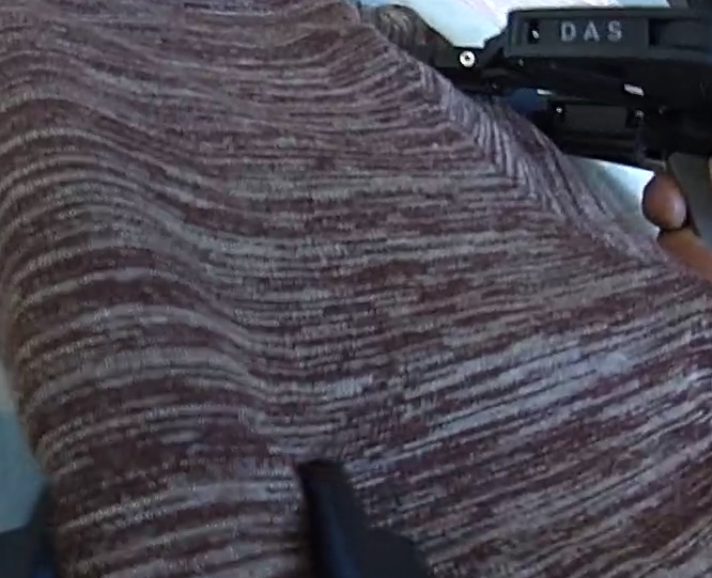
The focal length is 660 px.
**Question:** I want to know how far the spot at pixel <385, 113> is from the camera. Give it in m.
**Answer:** roughly 0.199 m

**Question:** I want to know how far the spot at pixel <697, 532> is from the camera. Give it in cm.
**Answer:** roughly 14.2 cm

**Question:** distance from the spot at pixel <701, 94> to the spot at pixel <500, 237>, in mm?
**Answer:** roughly 85 mm

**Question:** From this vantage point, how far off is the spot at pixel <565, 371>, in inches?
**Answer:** roughly 6.1 in

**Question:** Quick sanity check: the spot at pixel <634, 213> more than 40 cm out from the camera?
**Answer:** nope

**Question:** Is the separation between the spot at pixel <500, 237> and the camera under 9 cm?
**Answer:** nope

